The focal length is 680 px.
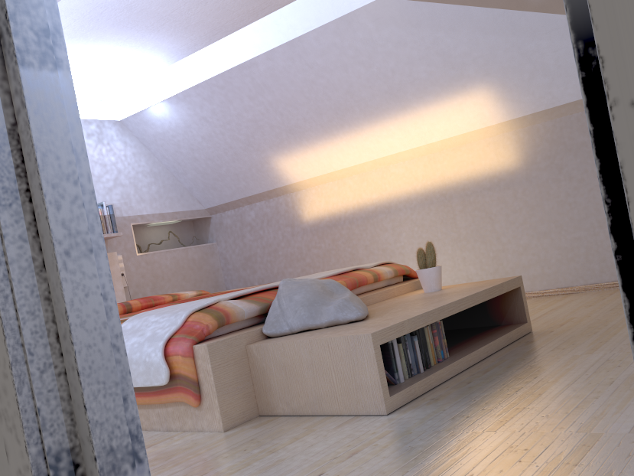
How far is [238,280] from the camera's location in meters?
6.87

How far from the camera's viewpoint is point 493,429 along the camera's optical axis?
2050 mm

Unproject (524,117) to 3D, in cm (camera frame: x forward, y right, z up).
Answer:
(491, 148, 86)

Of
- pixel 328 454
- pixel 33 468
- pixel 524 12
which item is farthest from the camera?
pixel 524 12

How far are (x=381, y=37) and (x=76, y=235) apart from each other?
13.2ft

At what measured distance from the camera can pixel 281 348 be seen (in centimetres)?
273

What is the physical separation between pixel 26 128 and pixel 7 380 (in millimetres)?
395

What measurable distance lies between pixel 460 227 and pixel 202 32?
2451 mm

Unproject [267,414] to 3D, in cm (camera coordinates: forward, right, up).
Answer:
(282, -21, -74)

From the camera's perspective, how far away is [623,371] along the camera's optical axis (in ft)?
8.03

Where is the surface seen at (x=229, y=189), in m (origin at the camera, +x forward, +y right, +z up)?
(6.59, -0.85, 0.47)

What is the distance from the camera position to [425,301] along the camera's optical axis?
128 inches

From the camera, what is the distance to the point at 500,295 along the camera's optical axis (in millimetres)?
3684

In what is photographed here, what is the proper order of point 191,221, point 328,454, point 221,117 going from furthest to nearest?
point 191,221
point 221,117
point 328,454

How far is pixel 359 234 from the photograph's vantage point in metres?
5.93

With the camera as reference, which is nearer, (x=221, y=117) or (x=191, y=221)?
(x=221, y=117)

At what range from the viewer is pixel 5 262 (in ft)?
3.39

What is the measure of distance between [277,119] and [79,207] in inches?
184

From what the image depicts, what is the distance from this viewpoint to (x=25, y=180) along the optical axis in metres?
1.08

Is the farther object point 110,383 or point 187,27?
point 187,27

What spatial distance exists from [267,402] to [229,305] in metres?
0.47

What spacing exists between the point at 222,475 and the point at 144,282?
4310 mm

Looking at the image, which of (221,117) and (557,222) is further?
(221,117)
